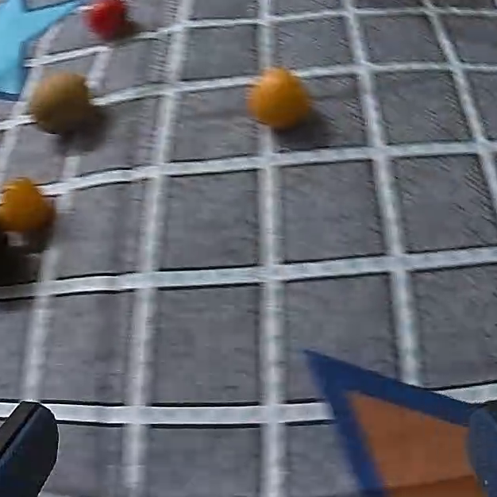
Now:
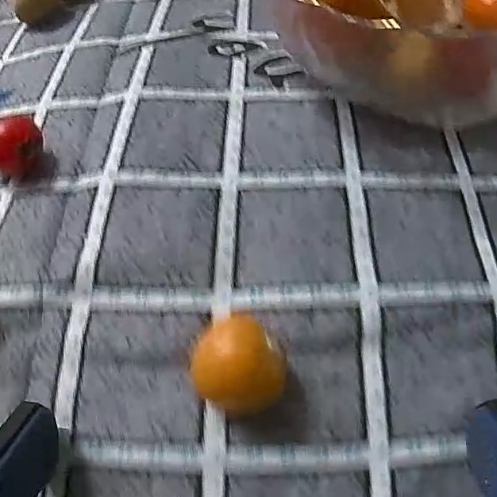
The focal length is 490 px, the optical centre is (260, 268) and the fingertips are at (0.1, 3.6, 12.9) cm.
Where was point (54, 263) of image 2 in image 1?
[148, 74]
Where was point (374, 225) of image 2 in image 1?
[365, 34]
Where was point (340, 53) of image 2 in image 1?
out of view
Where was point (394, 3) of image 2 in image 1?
out of view
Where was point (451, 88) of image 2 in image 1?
out of view
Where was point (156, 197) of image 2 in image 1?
[216, 32]
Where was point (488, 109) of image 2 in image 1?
out of view
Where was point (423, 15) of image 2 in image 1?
out of view
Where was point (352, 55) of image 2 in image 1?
out of view
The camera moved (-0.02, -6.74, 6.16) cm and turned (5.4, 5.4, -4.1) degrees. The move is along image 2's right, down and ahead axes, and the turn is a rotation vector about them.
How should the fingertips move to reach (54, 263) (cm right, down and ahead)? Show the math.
In image 1: (148, 74)
Lens distortion: too large to triangulate
Depth: about 13.7 cm
Right of the camera: about -6.2 cm
Down from the camera: about -0.1 cm
Offset = (right, down, depth) - fingertips = (-6.2, -0.1, 13.7) - (0.1, 3.6, 12.9) = (-6.3, -3.7, 0.8) cm
Between the fingers? no
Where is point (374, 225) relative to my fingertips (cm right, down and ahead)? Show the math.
In image 1: (365, 34)
Lens distortion: too large to triangulate
Depth: about 14.3 cm
Right of the camera = (x - centre x) * depth / focal length = (374 - 260) * 14.3 / 490 = 3.3 cm
Down from the camera = (y - centre y) * depth / focal length = (225 - 268) * 14.3 / 490 = -1.3 cm
Offset = (right, down, depth) - fingertips = (3.3, -1.3, 14.3) - (0.1, 3.6, 12.9) = (3.2, -4.9, 1.4) cm
Between the fingers? no
